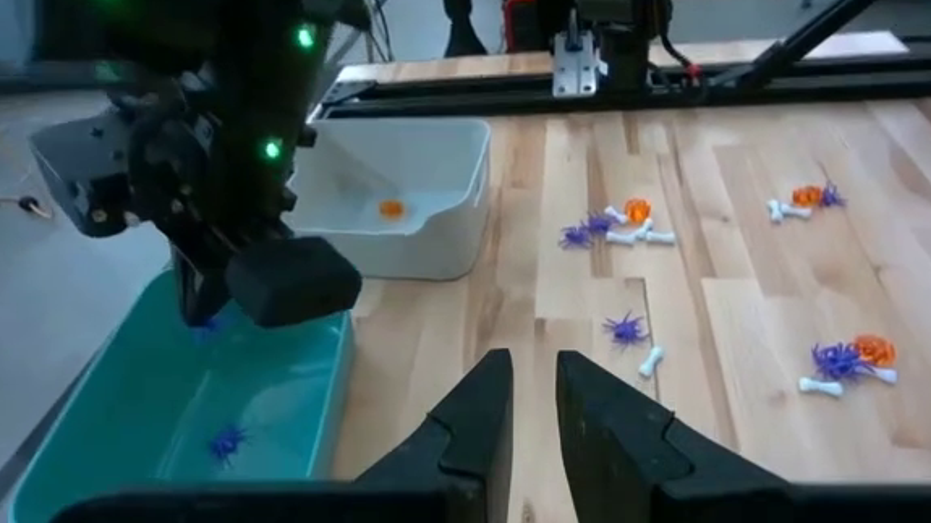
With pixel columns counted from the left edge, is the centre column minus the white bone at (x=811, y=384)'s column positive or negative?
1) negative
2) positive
1
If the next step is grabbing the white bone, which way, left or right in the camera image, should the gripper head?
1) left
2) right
2
